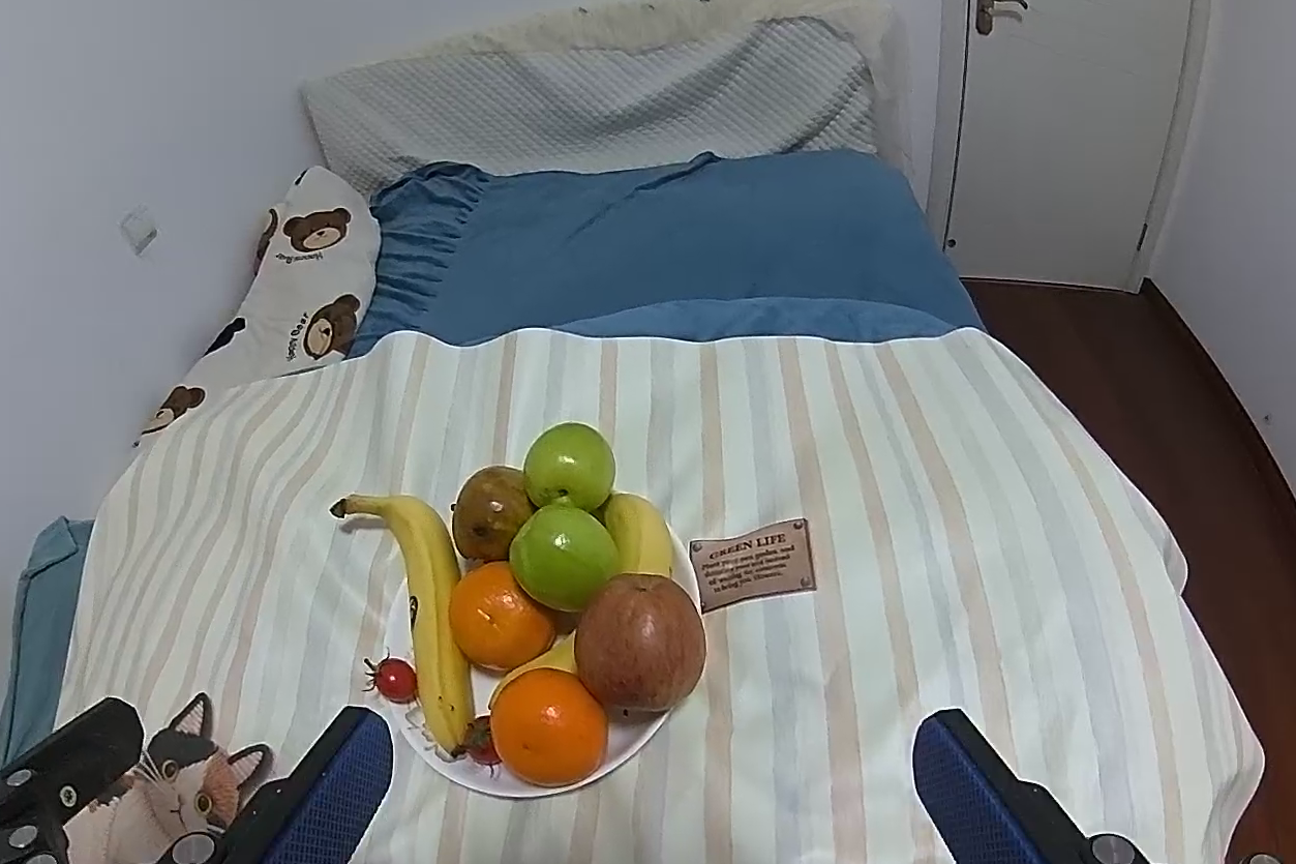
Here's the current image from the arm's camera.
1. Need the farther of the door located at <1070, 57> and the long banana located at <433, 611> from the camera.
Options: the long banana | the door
the door
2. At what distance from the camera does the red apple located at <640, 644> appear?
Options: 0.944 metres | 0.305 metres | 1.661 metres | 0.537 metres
0.305 metres
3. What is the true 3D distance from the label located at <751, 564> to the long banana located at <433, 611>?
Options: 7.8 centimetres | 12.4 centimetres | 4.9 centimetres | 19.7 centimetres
19.7 centimetres
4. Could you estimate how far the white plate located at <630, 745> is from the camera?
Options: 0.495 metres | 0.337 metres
0.337 metres
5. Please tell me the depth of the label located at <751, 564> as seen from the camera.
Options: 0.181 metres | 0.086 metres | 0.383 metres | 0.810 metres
0.383 metres
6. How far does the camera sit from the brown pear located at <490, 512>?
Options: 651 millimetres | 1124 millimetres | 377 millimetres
377 millimetres
